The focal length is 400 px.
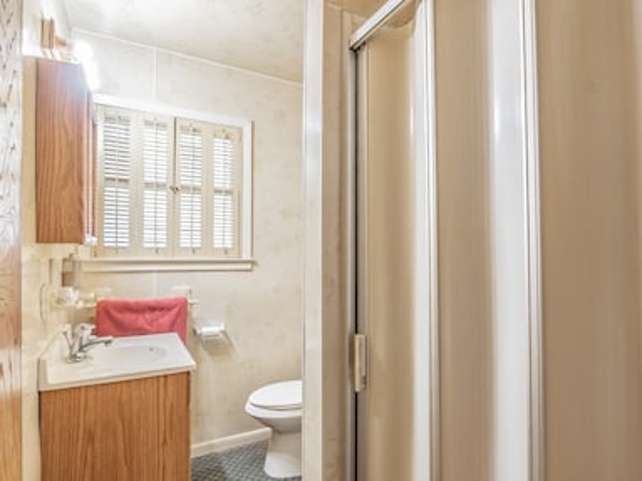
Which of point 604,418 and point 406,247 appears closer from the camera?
point 604,418

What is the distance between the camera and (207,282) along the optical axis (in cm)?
250

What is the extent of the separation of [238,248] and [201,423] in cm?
110

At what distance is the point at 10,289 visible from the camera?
55 cm

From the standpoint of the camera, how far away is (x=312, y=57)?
1.10m

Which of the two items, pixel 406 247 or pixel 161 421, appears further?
pixel 161 421

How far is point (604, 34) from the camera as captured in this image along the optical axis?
1.98 feet

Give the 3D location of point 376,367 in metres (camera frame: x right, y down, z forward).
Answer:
(0.14, 0.33, 1.00)

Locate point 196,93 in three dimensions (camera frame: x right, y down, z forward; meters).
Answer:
(-0.77, -0.90, 2.49)

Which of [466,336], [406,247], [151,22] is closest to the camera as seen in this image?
[466,336]

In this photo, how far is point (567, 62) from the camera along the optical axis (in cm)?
64

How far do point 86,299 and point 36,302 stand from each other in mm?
833

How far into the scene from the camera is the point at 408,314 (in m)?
0.95

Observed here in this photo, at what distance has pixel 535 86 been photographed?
0.66 metres

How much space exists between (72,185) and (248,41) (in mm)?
1378

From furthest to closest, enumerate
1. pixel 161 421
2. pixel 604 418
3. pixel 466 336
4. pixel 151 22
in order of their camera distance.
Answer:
pixel 151 22 > pixel 161 421 > pixel 466 336 > pixel 604 418

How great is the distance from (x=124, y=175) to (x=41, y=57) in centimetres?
100

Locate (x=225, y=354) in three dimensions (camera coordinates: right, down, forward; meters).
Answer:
(-0.61, 0.73, 2.54)

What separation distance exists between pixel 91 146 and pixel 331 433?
153 centimetres

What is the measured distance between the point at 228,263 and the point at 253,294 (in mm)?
267

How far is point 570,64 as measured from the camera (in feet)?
2.09

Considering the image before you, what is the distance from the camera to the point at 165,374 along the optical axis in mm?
1477
